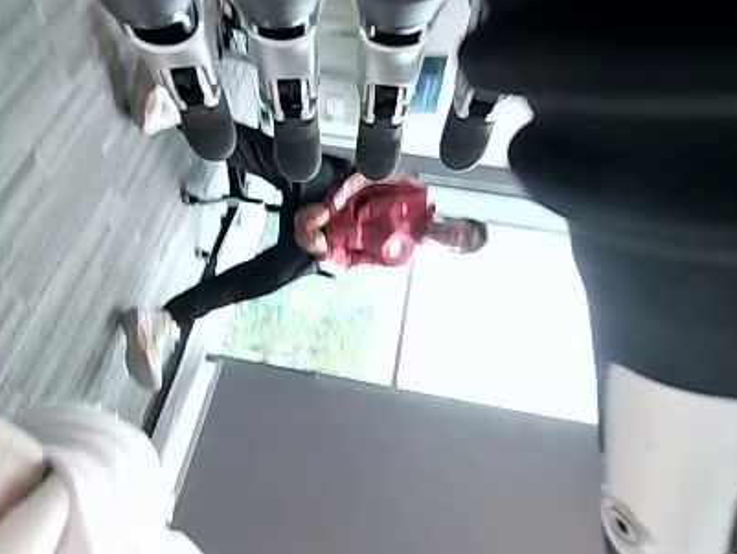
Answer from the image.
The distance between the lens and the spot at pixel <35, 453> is 31.1 centimeters.
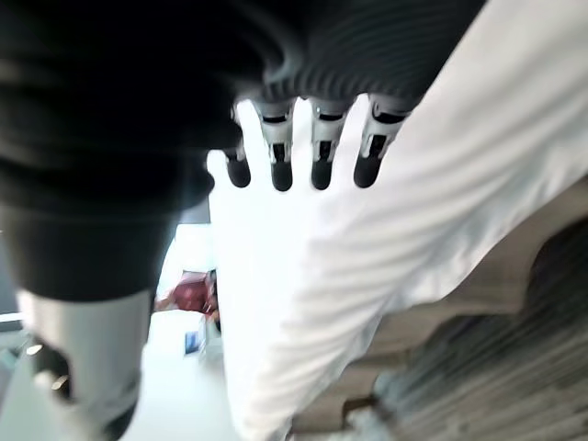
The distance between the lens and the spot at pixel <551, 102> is 17.8 centimeters.
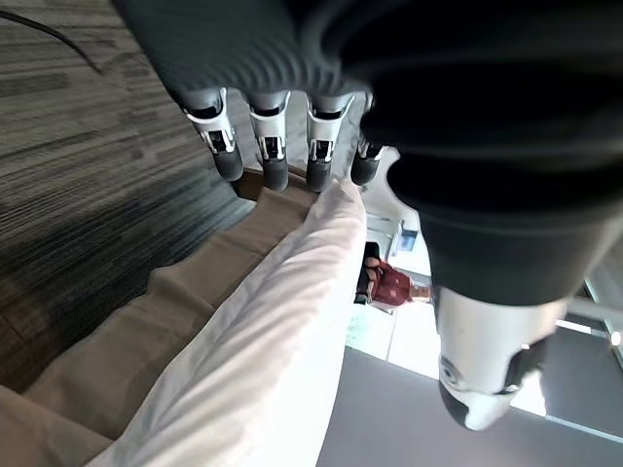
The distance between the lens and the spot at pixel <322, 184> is 16.9 centimeters.
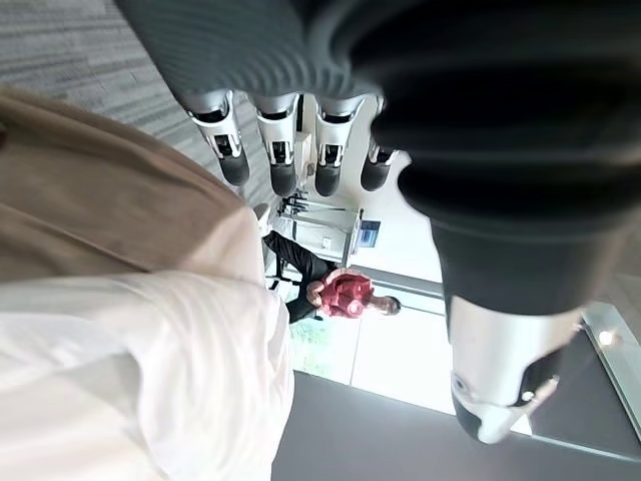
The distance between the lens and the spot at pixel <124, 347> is 18.2 centimeters.
